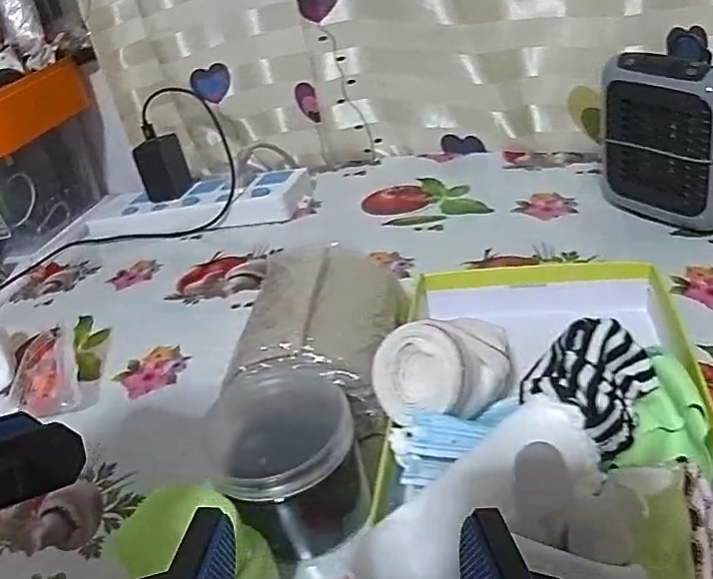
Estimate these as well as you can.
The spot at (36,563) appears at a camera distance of 282 mm.
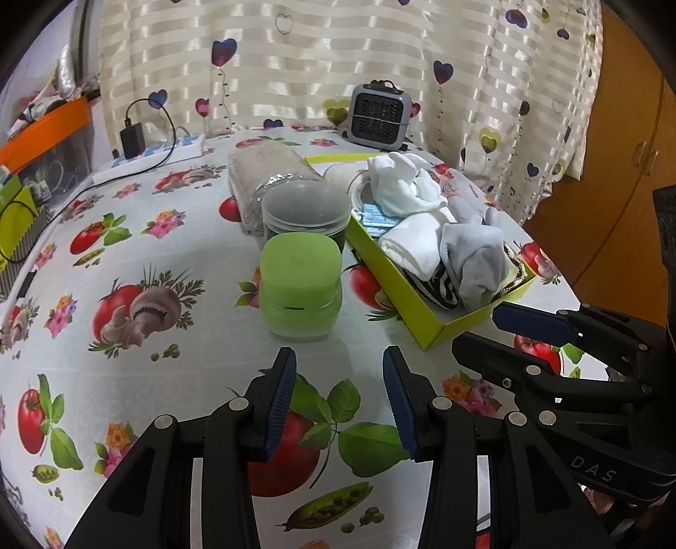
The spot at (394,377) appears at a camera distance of 96 mm.
